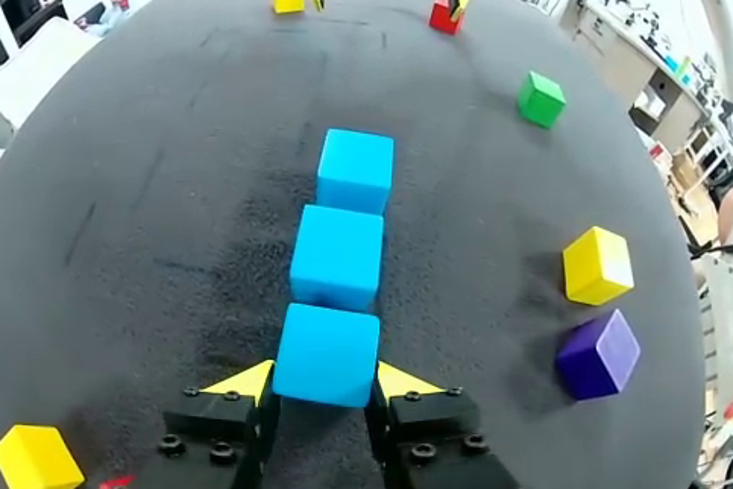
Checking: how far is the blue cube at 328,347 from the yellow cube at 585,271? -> 5.4 inches
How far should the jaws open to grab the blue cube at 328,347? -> 1.1 inches
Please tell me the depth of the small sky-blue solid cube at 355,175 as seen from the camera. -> 5.0 inches
